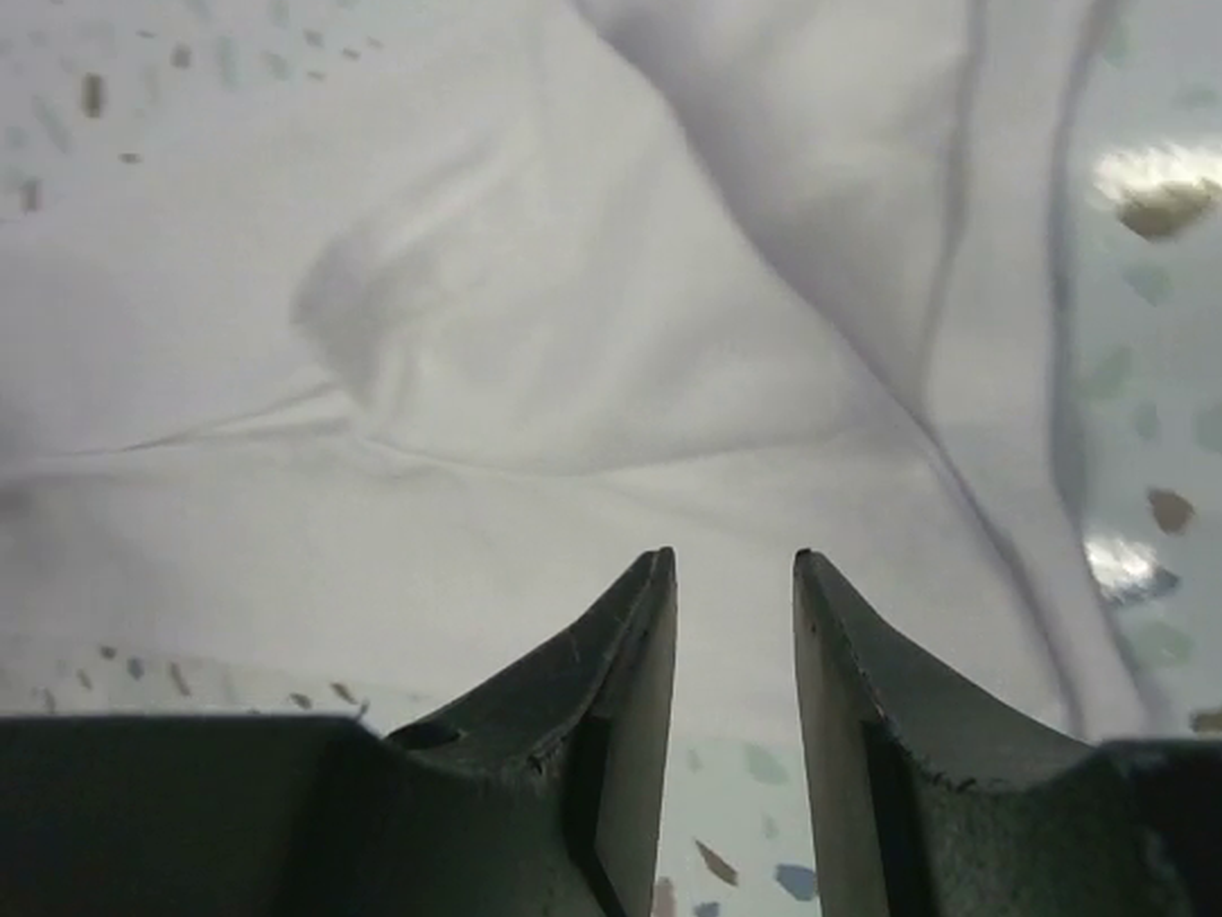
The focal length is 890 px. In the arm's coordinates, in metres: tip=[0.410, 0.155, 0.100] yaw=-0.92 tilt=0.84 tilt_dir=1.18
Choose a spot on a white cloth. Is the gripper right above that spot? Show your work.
White cloth: pixel (595, 355)
Where the gripper would land: (909, 479)
Offset right in the image ≈ -0.098 m
Offset up in the image ≈ 0.028 m
Image right, in the arm's axes = (cos(yaw), sin(yaw)) = (cos(-0.92), sin(-0.92)) = (0.606, -0.796)
Image up, in the arm's axes = (-sin(yaw), cos(yaw)) = (0.796, 0.606)
Move = offset right × image right + offset up × image up = -0.098 × (0.606, -0.796) + 0.028 × (0.796, 0.606) = (-0.037, 0.095) m
Target = tip + move = (0.410, 0.155) + (-0.037, 0.095) = (0.373, 0.250) m
Distance to move = √((-0.037)² + 0.095²) = 0.102 m
Lined up (within 0.02 m)? 0.102 ≥ 0.02, so no
